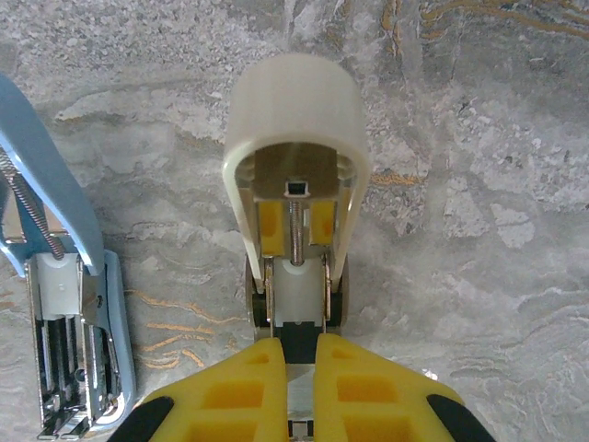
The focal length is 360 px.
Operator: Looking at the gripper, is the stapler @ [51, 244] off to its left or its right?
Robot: Left.
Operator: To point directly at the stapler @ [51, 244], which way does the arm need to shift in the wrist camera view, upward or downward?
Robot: Up.
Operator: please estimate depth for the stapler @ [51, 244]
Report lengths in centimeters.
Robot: 9.9 cm.
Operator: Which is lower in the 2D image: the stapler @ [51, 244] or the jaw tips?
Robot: The jaw tips.
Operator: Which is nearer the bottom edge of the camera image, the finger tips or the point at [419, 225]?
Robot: The finger tips.
